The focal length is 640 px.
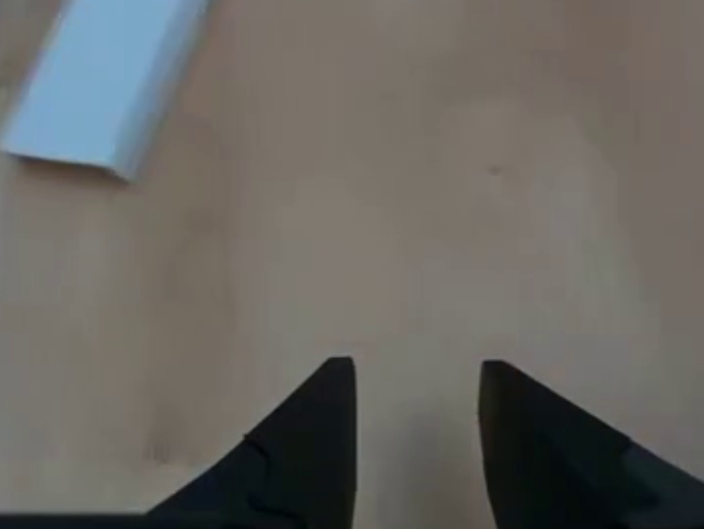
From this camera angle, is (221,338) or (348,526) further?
(221,338)

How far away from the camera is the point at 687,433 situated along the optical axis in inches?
4.27

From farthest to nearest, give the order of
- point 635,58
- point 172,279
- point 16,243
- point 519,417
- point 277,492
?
point 16,243 > point 172,279 > point 635,58 > point 519,417 > point 277,492

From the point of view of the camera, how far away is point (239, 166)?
0.557 ft

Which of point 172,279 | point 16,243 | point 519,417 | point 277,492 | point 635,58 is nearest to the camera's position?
point 277,492

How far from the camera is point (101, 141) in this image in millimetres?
184

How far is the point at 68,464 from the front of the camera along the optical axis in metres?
0.153

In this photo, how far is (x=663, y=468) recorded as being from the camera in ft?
0.223

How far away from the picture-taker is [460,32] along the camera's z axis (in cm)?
16.0

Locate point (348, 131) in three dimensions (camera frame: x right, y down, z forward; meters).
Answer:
(-0.001, -0.033, 0.161)

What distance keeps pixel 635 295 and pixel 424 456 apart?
0.050 metres

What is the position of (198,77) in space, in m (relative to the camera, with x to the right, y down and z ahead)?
(-0.045, -0.055, 0.189)

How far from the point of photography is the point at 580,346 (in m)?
0.121

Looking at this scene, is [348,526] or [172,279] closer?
[348,526]

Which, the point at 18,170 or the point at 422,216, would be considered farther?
the point at 18,170

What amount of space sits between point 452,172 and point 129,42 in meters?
0.116

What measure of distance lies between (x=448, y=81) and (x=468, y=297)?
0.055 m

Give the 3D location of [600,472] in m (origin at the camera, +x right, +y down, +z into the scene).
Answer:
(0.026, 0.022, 0.067)

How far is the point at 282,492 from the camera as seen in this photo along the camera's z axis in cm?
6.2

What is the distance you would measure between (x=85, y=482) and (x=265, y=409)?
0.162 ft

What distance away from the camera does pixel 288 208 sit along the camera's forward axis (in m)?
0.159

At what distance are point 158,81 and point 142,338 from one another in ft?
0.259

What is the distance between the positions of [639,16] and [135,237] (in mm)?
135
